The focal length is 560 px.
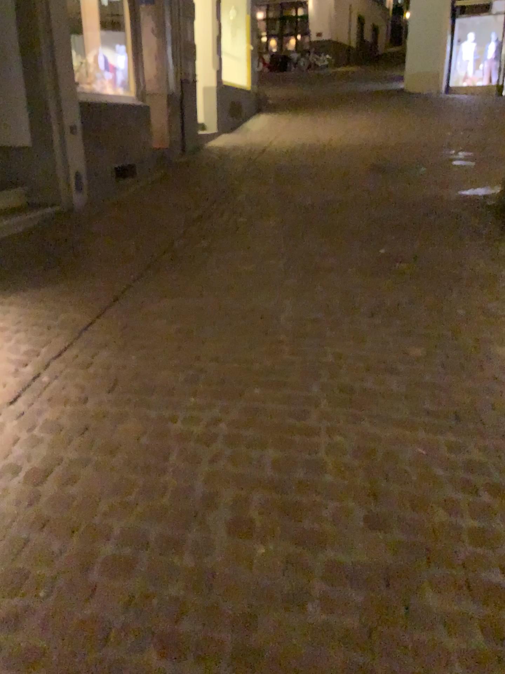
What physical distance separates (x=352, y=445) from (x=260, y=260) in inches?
83.3

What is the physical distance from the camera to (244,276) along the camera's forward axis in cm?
374

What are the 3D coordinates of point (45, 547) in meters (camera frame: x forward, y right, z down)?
(1.71, -0.63, 0.66)

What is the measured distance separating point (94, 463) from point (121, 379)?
617 millimetres

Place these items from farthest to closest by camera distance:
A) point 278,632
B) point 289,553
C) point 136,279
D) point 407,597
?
point 136,279 → point 289,553 → point 407,597 → point 278,632

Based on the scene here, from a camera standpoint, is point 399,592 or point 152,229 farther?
point 152,229

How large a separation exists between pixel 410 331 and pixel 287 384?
2.85ft

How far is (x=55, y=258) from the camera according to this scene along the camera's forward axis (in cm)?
418

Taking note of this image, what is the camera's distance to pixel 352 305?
10.8ft

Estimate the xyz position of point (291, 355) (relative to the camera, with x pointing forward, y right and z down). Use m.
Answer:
(2.77, 0.20, 0.13)

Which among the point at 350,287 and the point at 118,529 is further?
the point at 350,287

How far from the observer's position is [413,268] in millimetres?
3867

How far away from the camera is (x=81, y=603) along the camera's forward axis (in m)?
1.52

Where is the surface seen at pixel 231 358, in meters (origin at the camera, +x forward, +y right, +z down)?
(2.76, -0.10, 0.14)

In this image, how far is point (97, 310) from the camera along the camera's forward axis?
11.0 feet

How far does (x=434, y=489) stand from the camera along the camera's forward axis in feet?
6.30

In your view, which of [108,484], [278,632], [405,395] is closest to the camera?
[278,632]

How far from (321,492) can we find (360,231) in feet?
10.0

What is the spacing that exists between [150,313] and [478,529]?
2.13 metres

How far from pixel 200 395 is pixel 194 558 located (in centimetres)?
90

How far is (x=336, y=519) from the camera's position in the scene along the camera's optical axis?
5.89 feet

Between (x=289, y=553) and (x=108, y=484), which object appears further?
(x=108, y=484)

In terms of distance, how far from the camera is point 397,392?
8.10 feet
